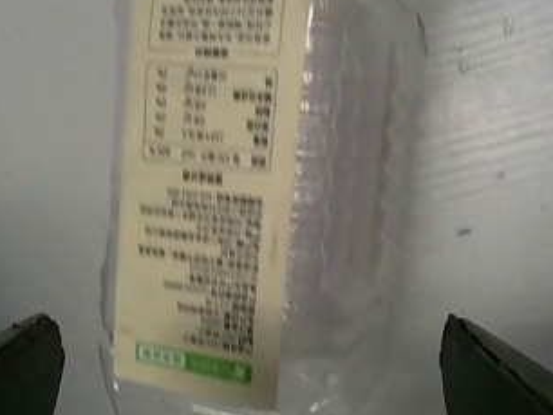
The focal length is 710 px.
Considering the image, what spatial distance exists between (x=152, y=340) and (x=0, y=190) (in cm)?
15.1

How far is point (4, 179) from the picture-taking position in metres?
0.31

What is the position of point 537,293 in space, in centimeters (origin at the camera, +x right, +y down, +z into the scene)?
(8.7, 2.9, 23.4)

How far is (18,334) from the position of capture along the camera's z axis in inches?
5.08

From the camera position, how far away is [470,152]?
0.24 m

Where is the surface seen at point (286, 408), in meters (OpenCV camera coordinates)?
(0.003, 0.054, 0.188)

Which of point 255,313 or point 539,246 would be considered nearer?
point 255,313

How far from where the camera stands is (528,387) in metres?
0.10

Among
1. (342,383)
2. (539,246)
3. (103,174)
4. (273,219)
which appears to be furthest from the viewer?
(103,174)

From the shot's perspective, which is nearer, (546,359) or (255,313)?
(255,313)

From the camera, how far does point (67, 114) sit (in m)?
0.30

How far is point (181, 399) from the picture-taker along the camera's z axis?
19.6 cm

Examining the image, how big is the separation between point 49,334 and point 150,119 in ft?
0.23

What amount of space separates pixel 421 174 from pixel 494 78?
0.04m

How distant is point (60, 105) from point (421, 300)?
0.17 metres

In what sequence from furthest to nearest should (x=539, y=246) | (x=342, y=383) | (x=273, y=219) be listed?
1. (x=342, y=383)
2. (x=539, y=246)
3. (x=273, y=219)

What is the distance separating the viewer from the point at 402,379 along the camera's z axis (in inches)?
9.87

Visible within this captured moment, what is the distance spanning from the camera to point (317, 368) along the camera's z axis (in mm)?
194

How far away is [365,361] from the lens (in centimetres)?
25.5

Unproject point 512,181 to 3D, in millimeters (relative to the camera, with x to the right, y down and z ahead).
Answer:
(78, -9, 236)

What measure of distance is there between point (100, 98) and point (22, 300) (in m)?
0.10

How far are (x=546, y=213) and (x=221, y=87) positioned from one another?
118 mm

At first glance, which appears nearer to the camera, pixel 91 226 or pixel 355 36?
pixel 355 36
